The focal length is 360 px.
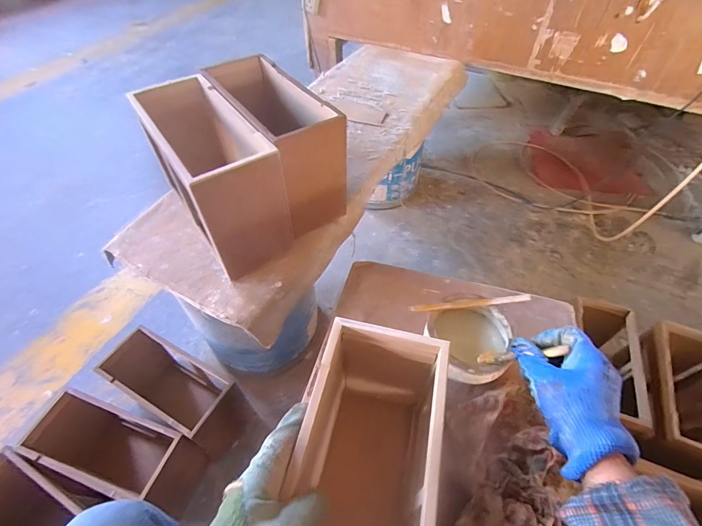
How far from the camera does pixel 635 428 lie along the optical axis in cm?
75.1

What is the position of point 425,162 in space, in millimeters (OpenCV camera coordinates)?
(355, -480, 1710)

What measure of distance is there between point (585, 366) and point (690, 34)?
1033 millimetres

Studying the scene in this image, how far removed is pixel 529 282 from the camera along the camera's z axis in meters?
1.162

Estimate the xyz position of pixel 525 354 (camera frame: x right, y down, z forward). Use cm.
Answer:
(19.3, 10.1, 39.5)

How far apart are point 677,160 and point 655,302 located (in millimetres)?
861

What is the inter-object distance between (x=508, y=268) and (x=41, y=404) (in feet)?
5.125

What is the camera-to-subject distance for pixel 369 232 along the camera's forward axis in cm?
134.6

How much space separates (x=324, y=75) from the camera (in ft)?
3.657

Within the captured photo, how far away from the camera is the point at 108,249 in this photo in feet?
2.367

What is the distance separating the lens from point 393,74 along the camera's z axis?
1.100 m

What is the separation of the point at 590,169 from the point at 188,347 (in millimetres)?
1800

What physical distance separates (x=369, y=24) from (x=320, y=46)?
0.776 feet

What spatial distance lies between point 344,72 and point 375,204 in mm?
474

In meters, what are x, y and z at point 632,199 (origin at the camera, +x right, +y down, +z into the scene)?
(1.154, -0.259, 1.466)

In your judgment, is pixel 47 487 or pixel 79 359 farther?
pixel 79 359

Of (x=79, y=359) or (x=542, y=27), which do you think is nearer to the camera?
(x=542, y=27)

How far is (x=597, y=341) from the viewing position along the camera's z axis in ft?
2.828

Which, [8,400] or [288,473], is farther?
[8,400]

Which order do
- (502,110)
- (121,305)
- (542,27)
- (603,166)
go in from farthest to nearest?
1. (502,110)
2. (603,166)
3. (121,305)
4. (542,27)

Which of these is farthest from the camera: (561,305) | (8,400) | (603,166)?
(603,166)

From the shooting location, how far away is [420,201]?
146.7cm

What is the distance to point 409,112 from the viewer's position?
955 millimetres
